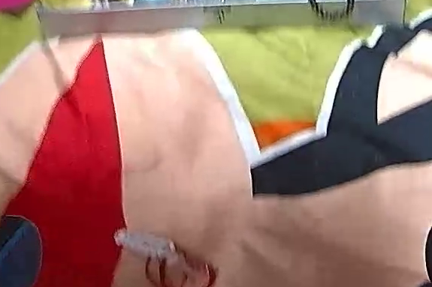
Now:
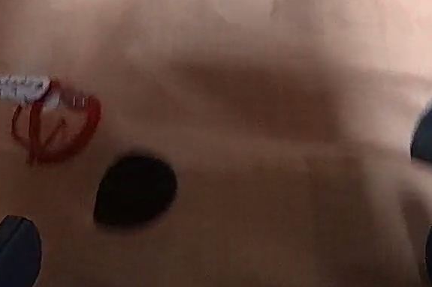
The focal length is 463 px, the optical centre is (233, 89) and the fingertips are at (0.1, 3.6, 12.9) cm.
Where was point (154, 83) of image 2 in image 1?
[245, 258]
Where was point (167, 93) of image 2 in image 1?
[254, 266]
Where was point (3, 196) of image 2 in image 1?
out of view
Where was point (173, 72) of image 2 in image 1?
[258, 252]
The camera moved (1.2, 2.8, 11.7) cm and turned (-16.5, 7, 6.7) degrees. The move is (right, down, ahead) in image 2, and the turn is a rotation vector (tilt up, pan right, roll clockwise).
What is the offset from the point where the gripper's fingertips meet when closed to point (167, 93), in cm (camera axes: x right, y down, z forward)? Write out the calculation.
In image 1: (254, 266)
Lens distortion: too large to triangulate
Depth: about 18.0 cm
Right of the camera = (x - centre x) * depth / focal length = (167 - 233) * 18.0 / 463 = -2.6 cm
Down from the camera = (y - centre y) * depth / focal length = (93 - 89) * 18.0 / 463 = 0.2 cm
From the fingertips = (right, down, depth) - fingertips = (-2.6, 0.2, 18.0) - (0.1, 3.6, 12.9) = (-2.7, -3.4, 5.1) cm
Between the fingers? no
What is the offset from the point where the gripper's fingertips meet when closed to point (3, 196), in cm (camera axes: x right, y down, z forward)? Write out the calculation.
In image 1: out of view, so can't triangulate
Depth: about 14.9 cm
Right of the camera: about -8.3 cm
Down from the camera: about 3.9 cm
From the fingertips = (right, down, depth) - fingertips = (-8.3, 3.9, 14.9) - (0.1, 3.6, 12.9) = (-8.4, 0.3, 2.0) cm
Between the fingers? no
